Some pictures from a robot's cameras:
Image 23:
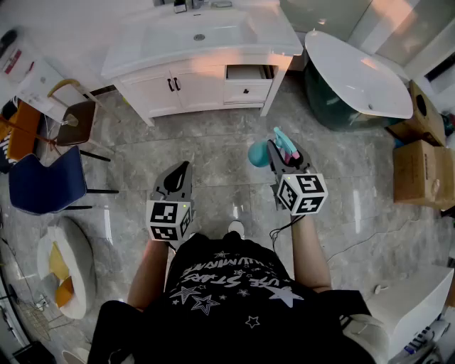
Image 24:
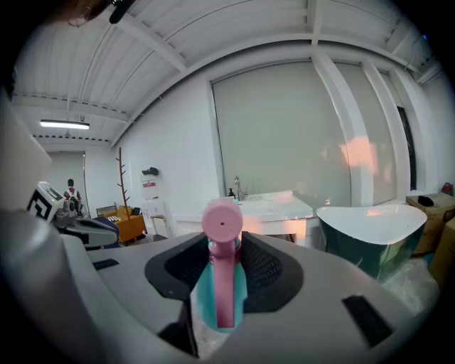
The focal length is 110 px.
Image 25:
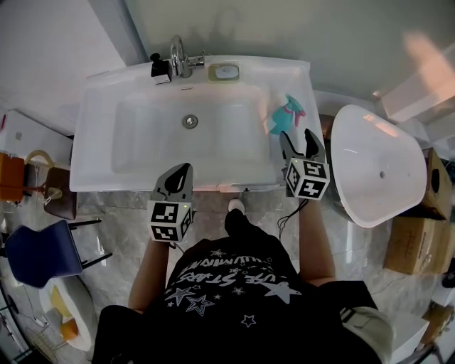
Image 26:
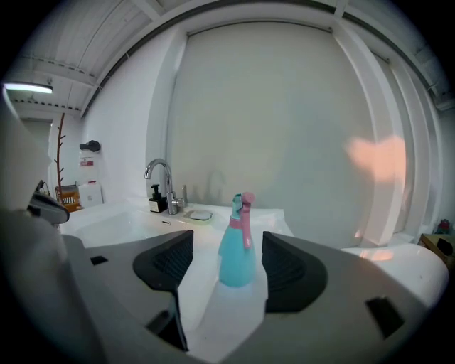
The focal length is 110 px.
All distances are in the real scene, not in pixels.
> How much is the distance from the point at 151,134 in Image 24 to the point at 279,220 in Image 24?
2.37 meters
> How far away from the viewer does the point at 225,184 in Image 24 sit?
1.36 meters
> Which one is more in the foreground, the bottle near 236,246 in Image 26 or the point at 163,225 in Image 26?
The bottle near 236,246 in Image 26
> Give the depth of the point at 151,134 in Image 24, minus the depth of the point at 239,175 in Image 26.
1.12 meters
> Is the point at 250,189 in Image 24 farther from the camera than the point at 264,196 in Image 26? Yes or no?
Yes
